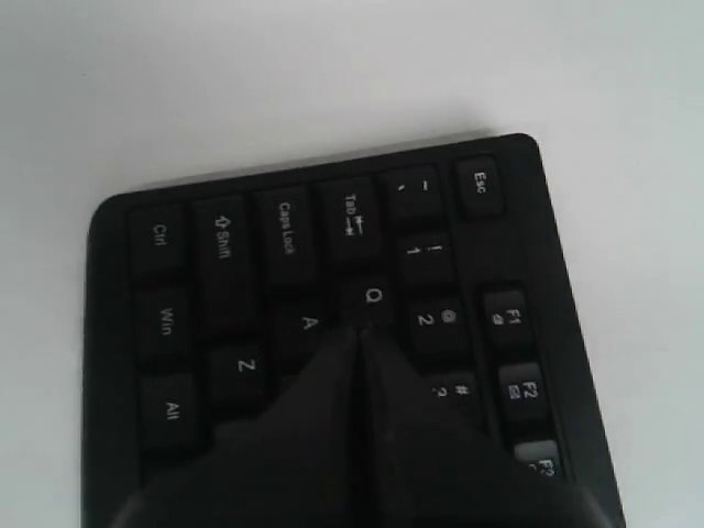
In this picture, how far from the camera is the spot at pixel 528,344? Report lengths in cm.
The spot at pixel 528,344 sits about 14.7 cm away.
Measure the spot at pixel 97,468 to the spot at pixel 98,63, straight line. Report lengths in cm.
Around 13.2 cm, point to point.
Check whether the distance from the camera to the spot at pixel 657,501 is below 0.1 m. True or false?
False
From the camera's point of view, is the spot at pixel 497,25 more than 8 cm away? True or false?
True
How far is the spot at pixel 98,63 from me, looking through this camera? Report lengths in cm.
19.0 cm or so.
